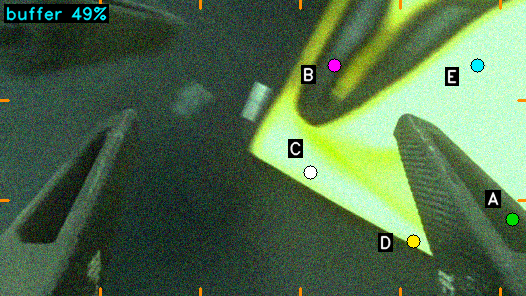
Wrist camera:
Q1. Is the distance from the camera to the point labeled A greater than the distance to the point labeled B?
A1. No

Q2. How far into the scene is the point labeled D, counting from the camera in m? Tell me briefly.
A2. Roughly 0.217 metres.

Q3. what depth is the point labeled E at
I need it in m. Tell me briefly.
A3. Around 0.195 metres.

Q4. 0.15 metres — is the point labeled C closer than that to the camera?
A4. No

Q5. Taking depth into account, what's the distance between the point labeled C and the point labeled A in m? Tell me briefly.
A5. Best guess: 0.134 metres.

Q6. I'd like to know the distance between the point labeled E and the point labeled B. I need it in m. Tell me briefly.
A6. Looks like 0.067 metres.

